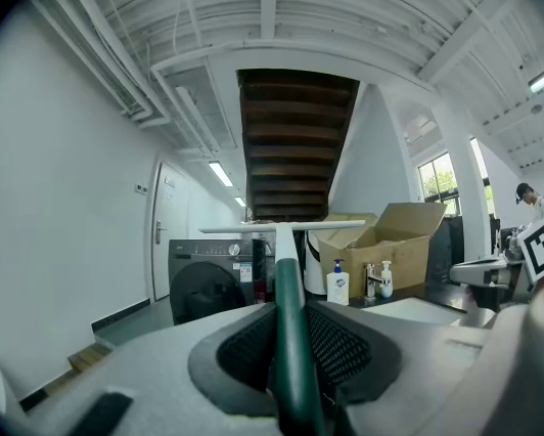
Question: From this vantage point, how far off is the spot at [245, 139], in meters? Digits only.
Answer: 1.74

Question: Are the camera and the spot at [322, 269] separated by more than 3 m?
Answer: No.

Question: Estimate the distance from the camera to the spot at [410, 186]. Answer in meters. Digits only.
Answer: 0.92

